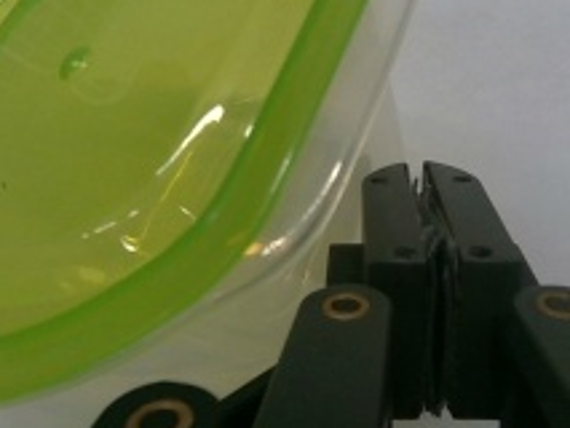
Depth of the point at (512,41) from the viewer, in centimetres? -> roughly 15.5 cm
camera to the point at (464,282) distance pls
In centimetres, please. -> roughly 7.5 cm
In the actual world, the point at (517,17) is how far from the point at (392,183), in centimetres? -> roughly 8.7 cm
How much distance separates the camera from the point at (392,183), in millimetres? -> roughly 105 mm
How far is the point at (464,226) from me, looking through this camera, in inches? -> roughly 3.3 in
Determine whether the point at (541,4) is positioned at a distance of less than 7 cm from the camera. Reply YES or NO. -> NO
